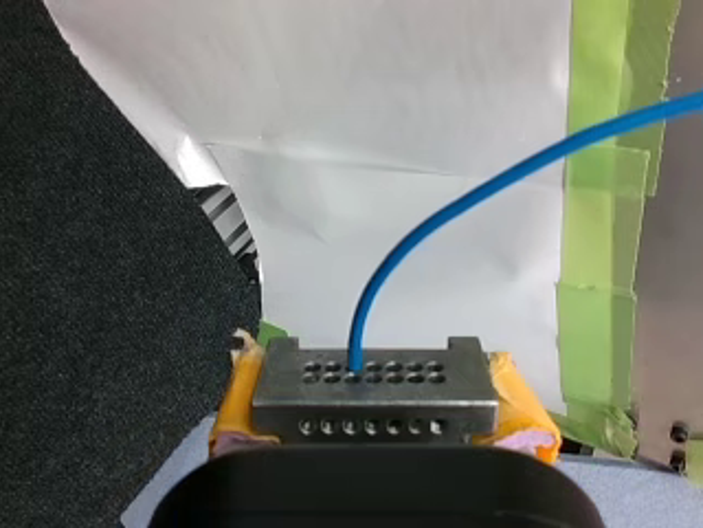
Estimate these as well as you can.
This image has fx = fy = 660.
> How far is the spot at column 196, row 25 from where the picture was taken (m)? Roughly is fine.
Somewhere near 0.41 metres.
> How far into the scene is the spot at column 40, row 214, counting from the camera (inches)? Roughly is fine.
Maybe 17 inches.
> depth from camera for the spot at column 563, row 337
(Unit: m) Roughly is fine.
About 0.41 metres.
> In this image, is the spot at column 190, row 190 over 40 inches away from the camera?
no
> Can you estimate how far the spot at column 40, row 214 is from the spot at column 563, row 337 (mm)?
About 349 millimetres apart.
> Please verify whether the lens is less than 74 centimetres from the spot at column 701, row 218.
yes
